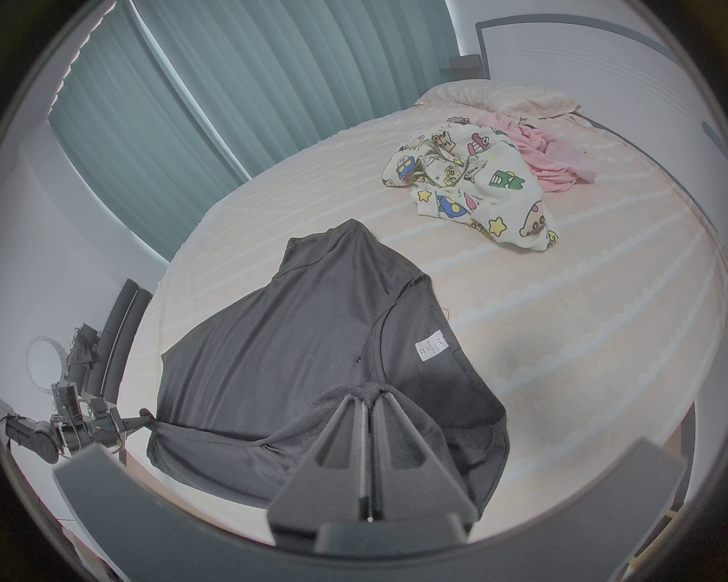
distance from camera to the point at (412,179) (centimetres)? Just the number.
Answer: 33.5
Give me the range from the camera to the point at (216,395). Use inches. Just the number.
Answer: 9.4
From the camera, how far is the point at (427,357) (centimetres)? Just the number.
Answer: 18.5
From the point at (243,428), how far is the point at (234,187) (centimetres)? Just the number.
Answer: 176.8
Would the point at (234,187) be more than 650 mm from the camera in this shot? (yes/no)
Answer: yes
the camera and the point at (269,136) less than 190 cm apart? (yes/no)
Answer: yes
